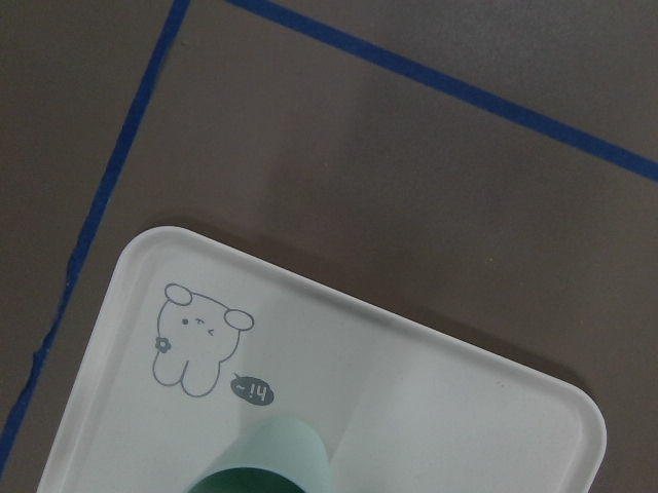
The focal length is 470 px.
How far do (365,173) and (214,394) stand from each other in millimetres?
168

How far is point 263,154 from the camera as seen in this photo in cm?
29.4

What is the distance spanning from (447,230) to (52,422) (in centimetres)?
28.5

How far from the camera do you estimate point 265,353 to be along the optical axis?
296mm

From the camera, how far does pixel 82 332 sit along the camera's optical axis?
1.010 ft

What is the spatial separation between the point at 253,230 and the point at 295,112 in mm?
77

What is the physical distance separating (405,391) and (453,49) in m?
0.209

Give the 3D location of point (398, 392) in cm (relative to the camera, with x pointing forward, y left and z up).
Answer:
(29.1, -4.2, -9.1)

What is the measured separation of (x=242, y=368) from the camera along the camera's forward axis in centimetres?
29.8

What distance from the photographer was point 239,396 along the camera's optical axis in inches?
11.76

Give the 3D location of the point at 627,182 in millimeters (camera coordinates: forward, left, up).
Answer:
(279, -176, 37)

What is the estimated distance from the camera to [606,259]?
28.2cm

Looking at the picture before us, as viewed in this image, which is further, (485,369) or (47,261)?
(47,261)

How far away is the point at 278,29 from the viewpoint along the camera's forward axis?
0.289 meters

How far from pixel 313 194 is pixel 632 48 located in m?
0.205

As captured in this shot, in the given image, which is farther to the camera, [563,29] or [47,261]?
[47,261]

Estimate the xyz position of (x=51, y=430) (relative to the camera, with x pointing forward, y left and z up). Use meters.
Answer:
(0.312, 0.183, -0.123)

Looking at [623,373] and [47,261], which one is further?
[47,261]

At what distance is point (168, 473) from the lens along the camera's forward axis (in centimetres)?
30.4

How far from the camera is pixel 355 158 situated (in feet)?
0.950
